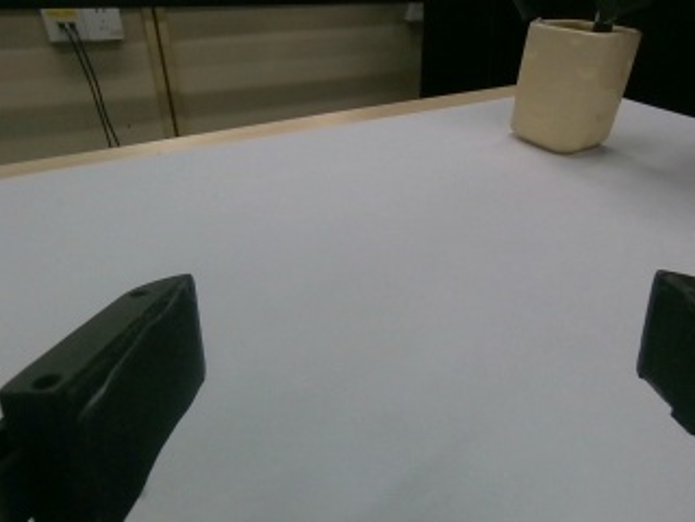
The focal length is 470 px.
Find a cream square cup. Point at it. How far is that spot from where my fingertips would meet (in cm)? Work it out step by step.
Where the fingertips would meet: pixel (414, 292), depth ~ 11.4 cm
Cream square cup: pixel (576, 61), depth ~ 40.7 cm
Ahead = object depth - fingertip depth = 40.7 - 11.4 = 29.3 cm
Right of the fingertips ~ 16.6 cm
Down from the fingertips ~ -18.1 cm
Straight-line distance = sqrt(ahead**2 + right**2 + down**2) = sqrt(29.3**2 + 16.6**2 + (-18.1)**2) = 38.2 cm
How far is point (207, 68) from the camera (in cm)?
143.0
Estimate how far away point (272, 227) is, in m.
0.32
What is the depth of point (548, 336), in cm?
24.1
